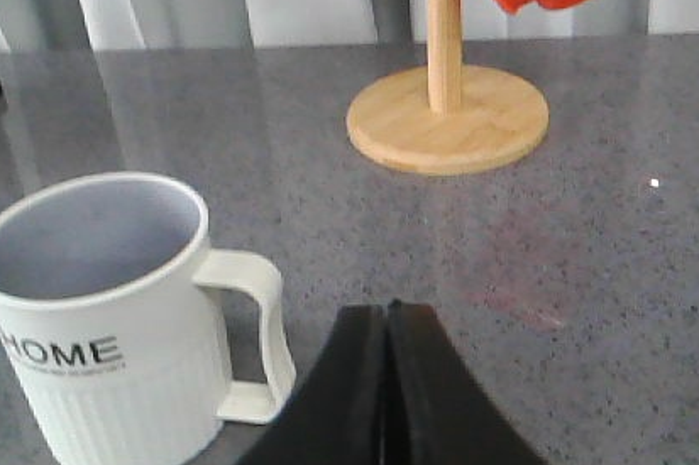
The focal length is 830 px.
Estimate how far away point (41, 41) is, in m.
0.733
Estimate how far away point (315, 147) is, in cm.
53.6
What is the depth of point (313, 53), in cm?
66.3
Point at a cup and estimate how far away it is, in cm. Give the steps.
Pixel: (100, 276)
Edge pixels: (80, 178), (204, 447)
Apparent size = sqrt((204 - 80)^2 + (447 - 178)^2) = 296 px
Physical size: about 11.7 cm
Depth = focal length * physical size / apparent size = 830 * 11.7 / 296 = 32.8 cm
